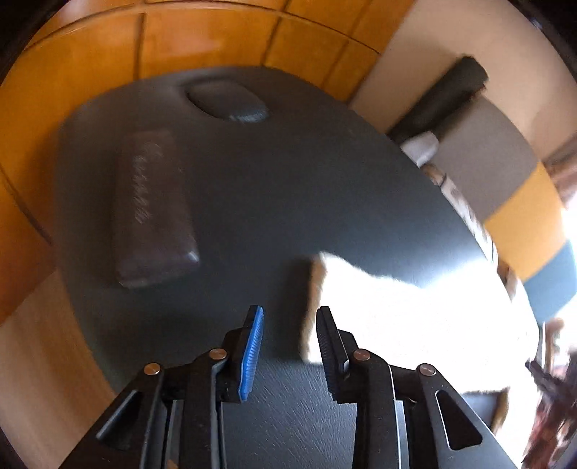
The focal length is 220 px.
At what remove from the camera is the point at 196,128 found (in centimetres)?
21.3

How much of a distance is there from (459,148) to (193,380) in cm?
102.7

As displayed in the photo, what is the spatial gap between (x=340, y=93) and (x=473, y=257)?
1021 mm

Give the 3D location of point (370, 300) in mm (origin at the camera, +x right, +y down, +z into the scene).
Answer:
(70, 40, 177)

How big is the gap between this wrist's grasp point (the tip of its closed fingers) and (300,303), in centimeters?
2.9

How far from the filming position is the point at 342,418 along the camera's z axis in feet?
0.405

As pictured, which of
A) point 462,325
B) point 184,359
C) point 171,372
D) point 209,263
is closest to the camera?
point 171,372

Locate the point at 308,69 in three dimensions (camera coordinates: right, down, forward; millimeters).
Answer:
(77, -692, 620)

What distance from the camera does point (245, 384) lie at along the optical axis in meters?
0.070

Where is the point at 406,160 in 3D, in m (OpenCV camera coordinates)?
(0.228, -0.179, 0.358)

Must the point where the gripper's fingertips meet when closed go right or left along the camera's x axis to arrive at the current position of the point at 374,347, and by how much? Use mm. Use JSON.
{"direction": "right", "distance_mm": 69}

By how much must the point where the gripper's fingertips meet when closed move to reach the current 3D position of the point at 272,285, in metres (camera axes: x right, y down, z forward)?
(-0.011, -0.012, 0.026)

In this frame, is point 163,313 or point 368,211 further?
point 368,211

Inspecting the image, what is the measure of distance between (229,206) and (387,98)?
1196 mm

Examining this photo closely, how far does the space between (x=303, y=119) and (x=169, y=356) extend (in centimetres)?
33.7

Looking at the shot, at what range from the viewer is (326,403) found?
12.7 centimetres

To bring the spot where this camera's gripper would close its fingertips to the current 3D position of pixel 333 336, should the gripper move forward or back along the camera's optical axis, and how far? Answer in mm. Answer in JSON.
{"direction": "back", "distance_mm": 40}

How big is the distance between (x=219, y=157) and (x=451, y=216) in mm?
388

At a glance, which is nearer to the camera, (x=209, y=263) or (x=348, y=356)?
(x=348, y=356)

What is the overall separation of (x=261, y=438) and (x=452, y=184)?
838 mm

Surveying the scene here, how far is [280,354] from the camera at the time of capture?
0.445 ft

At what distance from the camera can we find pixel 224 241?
161 millimetres

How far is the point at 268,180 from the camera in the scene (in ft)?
0.672

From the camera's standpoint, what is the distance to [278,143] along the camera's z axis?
24.1cm

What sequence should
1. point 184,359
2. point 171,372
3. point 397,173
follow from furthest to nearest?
point 397,173 → point 184,359 → point 171,372

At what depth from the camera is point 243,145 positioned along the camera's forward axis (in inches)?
8.69

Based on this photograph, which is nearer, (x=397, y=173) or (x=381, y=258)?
(x=381, y=258)
